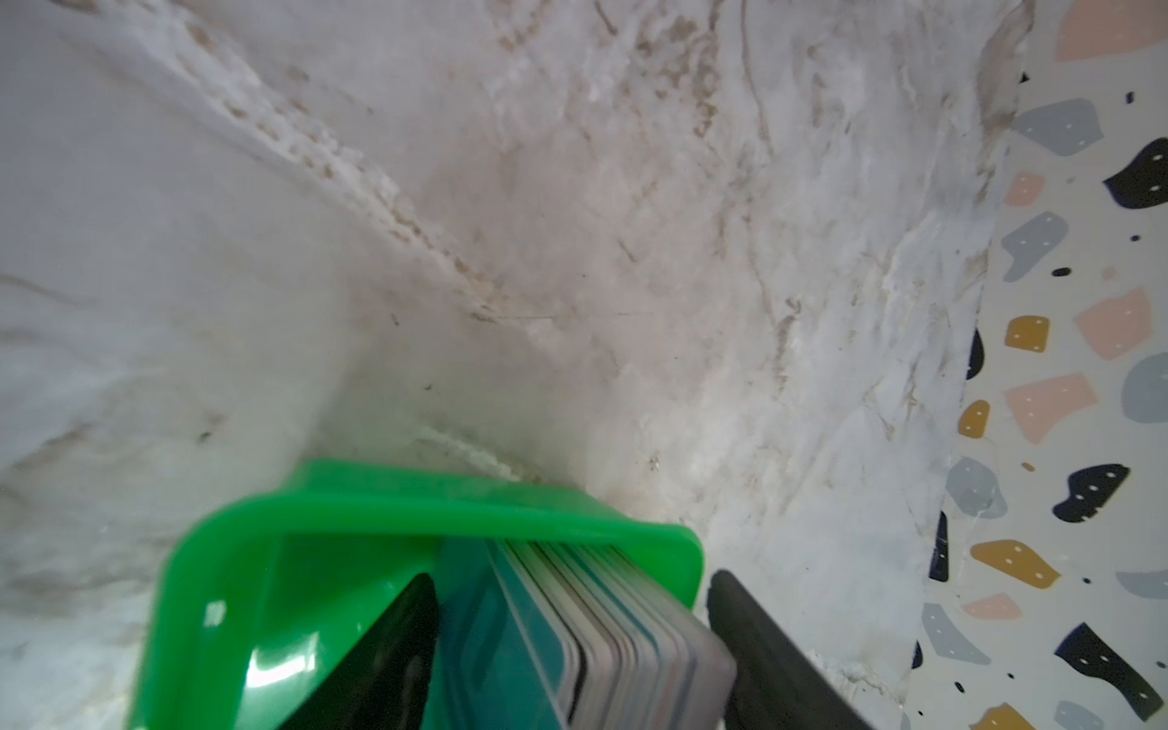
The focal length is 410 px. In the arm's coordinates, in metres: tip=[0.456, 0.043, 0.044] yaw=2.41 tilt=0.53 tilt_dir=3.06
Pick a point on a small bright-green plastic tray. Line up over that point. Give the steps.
Small bright-green plastic tray: pixel (261, 619)
Where the gripper would land: (528, 530)
Gap right in the image ~ -0.063 m
Gap up in the image ~ -0.002 m
Image right, in the arm's axes = (cos(yaw), sin(yaw)) = (cos(2.41), sin(2.41)) = (-0.744, 0.668)
Image up, in the arm's axes = (-sin(yaw), cos(yaw)) = (-0.668, -0.744)
Move = gap right * image right + gap up * image up = -0.063 * (-0.744, 0.668) + (-0.002) * (-0.668, -0.744) = (0.048, -0.041) m
Goal = tip + move = (0.456, 0.043) + (0.048, -0.041) = (0.504, 0.002) m
Length of the move = sqrt(0.048**2 + (-0.041)**2) = 0.063 m
Lined up to begin with (within 0.02 m)? 0.063 >= 0.02, so no
